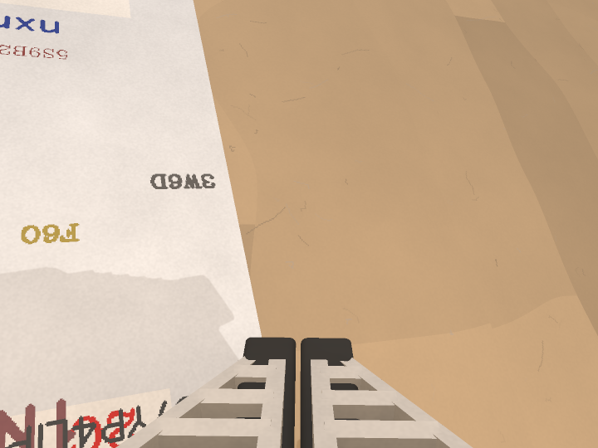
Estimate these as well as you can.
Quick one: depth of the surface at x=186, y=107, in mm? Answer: 144 mm
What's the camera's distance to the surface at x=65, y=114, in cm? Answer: 12.9 cm
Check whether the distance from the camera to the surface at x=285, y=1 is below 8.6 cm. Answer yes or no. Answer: no
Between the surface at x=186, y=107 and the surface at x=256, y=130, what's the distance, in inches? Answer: 0.9 in
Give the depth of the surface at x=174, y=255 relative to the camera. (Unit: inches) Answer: 4.6 in
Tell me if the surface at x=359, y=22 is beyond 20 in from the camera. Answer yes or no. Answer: no
